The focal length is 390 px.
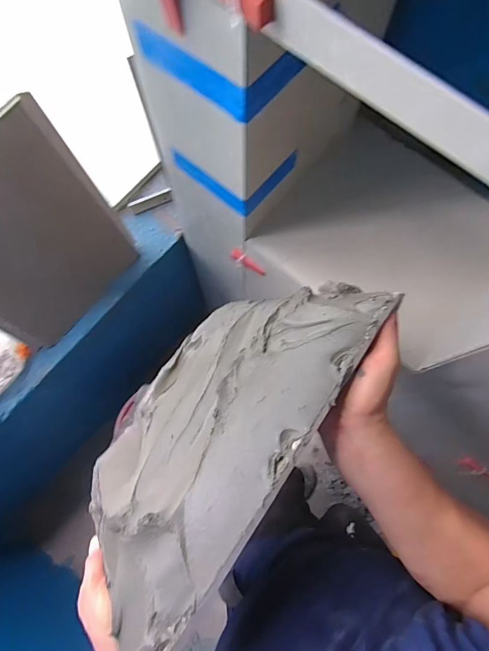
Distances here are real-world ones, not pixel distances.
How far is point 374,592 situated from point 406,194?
60.8 centimetres

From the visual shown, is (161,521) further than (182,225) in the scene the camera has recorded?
No

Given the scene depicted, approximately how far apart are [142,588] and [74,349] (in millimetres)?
670

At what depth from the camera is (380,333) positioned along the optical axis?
33.2 centimetres

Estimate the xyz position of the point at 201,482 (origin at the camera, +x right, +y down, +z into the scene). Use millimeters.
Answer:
(-35, 127, 306)

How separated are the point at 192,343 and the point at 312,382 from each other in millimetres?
286

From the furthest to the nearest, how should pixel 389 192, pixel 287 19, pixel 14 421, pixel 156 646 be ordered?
pixel 14 421 > pixel 389 192 > pixel 287 19 > pixel 156 646

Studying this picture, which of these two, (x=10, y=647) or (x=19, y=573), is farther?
(x=19, y=573)

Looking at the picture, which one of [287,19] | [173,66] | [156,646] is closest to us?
[156,646]

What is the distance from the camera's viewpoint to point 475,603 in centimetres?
33.2

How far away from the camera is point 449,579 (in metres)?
0.343

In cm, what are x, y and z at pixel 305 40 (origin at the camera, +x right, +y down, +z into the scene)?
(4.6, -21.3, 30.8)

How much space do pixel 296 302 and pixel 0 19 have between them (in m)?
0.613

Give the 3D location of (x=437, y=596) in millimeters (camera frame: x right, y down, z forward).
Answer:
(190, 267, 365)

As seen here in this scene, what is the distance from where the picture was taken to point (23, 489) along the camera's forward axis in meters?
0.998

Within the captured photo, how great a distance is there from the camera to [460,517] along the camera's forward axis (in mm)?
335

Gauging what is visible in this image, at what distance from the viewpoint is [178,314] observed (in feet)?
3.455

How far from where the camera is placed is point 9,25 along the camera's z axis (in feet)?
1.990

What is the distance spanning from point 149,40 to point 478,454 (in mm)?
822

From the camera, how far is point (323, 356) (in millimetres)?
323

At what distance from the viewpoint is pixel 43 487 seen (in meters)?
1.051

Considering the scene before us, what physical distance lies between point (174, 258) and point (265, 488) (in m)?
0.756

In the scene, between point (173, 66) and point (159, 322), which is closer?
point (173, 66)
